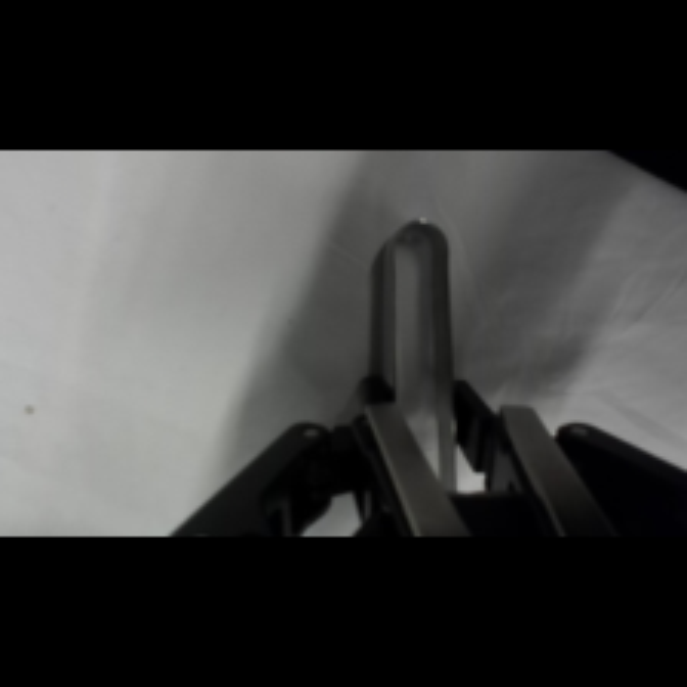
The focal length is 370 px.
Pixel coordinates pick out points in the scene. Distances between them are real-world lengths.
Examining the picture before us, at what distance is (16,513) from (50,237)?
126mm

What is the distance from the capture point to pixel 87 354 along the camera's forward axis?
15.5 centimetres

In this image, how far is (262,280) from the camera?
0.152 meters

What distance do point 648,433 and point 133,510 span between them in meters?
0.244

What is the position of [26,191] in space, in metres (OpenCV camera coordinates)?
(-0.121, -0.060, 0.141)

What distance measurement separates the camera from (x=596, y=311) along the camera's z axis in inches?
6.36

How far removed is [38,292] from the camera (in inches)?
5.88

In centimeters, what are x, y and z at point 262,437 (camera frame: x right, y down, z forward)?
(-3.7, 4.0, 16.7)

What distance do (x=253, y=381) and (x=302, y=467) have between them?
69 millimetres

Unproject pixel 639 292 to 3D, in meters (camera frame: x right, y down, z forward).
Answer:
(0.128, -0.024, 0.161)

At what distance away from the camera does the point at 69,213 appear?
14.4 centimetres

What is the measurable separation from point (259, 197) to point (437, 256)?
0.246 feet

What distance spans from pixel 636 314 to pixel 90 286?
23.1 centimetres

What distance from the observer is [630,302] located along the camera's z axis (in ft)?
0.529

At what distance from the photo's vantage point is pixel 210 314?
154mm

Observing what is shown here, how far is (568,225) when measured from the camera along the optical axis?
15.3 cm

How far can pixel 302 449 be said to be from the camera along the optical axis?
0.101 meters

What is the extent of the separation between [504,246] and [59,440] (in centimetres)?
20.9
